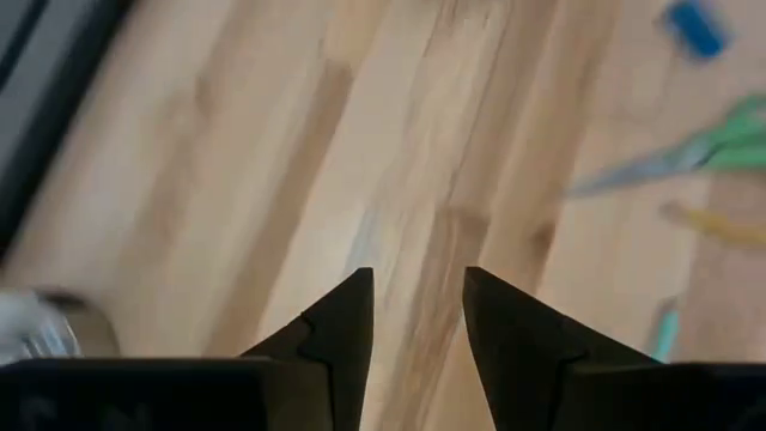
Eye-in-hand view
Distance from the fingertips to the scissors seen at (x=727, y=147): 268 millimetres.
